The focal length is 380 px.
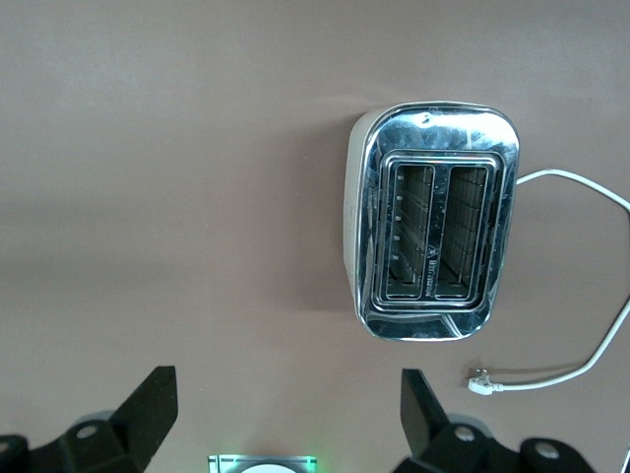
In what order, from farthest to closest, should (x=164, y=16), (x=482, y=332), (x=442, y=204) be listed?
(x=482, y=332), (x=164, y=16), (x=442, y=204)

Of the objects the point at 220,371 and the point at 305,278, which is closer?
the point at 305,278

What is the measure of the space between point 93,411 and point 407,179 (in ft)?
2.109

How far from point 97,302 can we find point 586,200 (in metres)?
0.752

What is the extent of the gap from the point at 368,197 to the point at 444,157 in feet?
0.260

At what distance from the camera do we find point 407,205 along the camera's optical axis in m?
0.417

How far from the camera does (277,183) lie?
540 millimetres

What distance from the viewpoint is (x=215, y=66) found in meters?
0.494

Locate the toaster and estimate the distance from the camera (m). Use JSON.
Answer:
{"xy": [434, 237], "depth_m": 0.379}

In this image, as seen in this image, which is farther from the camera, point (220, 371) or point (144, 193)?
point (220, 371)

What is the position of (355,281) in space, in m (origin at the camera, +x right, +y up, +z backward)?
(0.040, -0.045, -0.401)

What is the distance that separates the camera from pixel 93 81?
49.6 cm

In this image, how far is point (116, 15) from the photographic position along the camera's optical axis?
1.557 ft

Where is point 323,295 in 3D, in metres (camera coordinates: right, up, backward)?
(0.009, -0.088, -0.591)

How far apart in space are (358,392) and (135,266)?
41.5 centimetres

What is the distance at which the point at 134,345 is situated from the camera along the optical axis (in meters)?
0.609

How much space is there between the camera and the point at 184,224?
554mm

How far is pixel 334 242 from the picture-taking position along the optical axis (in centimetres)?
56.7
